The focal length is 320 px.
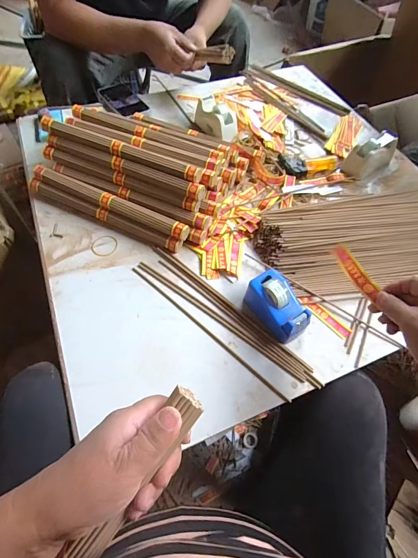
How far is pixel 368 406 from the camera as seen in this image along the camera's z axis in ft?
1.436

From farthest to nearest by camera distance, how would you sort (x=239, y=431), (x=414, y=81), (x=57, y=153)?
(x=414, y=81), (x=239, y=431), (x=57, y=153)

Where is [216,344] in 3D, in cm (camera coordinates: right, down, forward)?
(1.1, 9.6, 47.2)

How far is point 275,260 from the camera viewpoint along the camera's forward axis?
0.539 meters

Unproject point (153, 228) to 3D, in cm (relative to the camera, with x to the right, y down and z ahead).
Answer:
(-9.7, -8.9, 56.5)

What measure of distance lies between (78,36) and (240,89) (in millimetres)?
419

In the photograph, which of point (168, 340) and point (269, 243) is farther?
point (269, 243)

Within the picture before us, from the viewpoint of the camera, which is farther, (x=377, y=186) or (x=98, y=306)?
(x=377, y=186)

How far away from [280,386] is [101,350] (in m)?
0.257

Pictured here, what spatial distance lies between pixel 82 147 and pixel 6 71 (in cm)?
150.3

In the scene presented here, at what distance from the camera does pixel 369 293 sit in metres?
0.376

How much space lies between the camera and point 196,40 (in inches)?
32.57

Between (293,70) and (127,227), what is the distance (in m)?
0.740

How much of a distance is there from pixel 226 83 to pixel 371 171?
46.7 cm

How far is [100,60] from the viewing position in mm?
935

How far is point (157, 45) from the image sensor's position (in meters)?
0.760

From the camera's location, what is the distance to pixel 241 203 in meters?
0.623

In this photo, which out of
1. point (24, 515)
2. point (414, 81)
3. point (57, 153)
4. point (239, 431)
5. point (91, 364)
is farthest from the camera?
point (414, 81)

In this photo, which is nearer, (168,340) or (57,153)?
(168,340)

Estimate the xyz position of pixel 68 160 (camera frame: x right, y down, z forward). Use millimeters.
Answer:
(-264, -222, 601)

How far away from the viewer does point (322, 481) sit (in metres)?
0.398

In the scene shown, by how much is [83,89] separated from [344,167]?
0.704 metres

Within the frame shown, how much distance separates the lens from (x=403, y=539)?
53.3 cm
